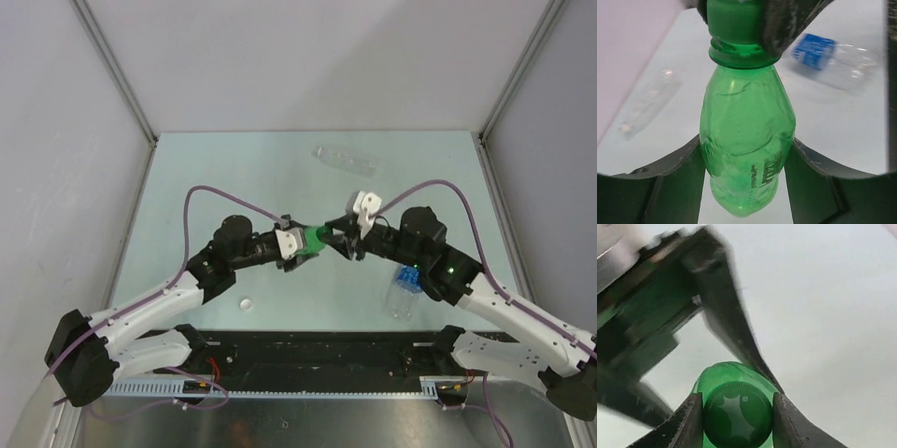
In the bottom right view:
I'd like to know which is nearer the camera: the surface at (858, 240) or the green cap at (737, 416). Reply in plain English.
Weighing the surface at (858, 240) against the green cap at (737, 416) for camera distance, the nearer is the green cap at (737, 416).
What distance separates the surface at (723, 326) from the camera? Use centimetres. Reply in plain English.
The surface at (723, 326) appears at a camera distance of 20.3 cm.
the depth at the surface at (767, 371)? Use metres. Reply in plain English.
The surface at (767, 371) appears at a camera distance of 0.219 m.
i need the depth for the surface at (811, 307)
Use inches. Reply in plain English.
The estimated depth of the surface at (811, 307) from the camera is 23.1 in.
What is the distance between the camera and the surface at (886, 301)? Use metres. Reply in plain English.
The surface at (886, 301) appears at a camera distance of 0.618 m.
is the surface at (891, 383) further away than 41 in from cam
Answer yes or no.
No.
